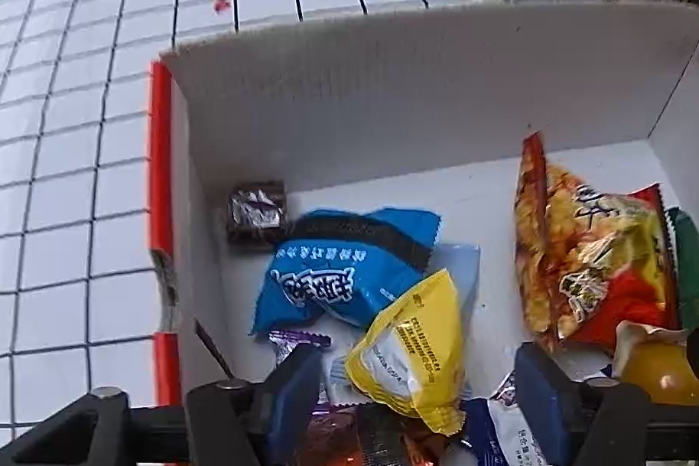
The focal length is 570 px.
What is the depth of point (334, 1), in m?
0.402
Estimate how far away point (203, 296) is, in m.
0.211
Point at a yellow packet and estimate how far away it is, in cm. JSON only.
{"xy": [408, 356], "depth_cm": 18.8}
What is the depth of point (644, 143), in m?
0.346
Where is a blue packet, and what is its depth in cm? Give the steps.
Position in the image: (340, 263)
Endpoints: (265, 273), (427, 263)
Size in the image = sqrt((427 - 265)^2 + (273 - 263)^2) = 162 px
Actual size ≈ 7.0 cm
Distance from the camera = focal length * actual size / size in the image = 570 * 7.0 / 162 = 24.6 cm
